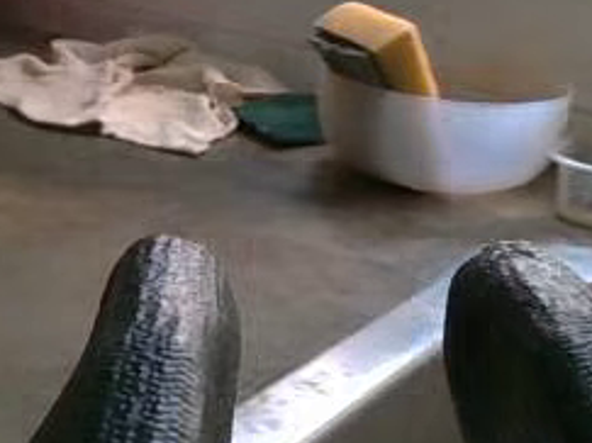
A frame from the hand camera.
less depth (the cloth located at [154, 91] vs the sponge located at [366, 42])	the sponge
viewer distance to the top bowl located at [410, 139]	0.480 metres
